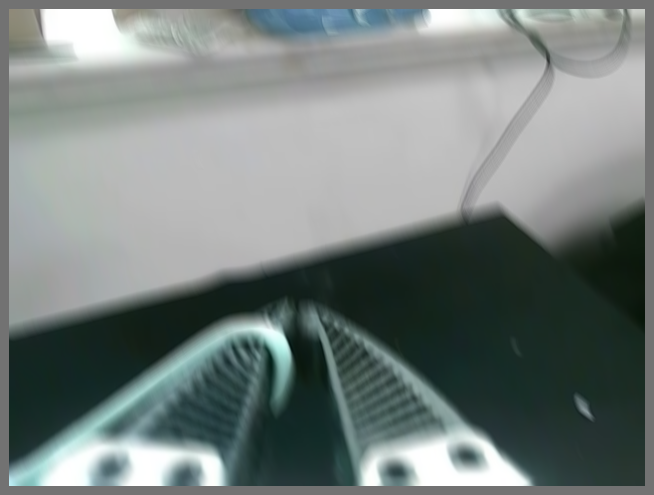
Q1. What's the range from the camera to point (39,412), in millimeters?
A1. Maybe 413 mm.

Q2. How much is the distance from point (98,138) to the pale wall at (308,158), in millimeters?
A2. roughly 207 mm

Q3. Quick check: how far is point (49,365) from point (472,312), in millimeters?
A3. Roughly 449 mm in a straight line.

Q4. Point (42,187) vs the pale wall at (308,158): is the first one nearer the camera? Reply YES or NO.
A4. YES.

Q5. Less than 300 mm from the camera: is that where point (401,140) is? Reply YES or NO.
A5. NO.

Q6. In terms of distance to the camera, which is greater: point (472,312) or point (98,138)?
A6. Point (472,312) is deeper.

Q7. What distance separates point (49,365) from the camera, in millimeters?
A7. Roughly 452 mm from the viewpoint.

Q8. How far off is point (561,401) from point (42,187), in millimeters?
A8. 511 mm

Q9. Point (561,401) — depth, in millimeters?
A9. I'd say 424 mm.

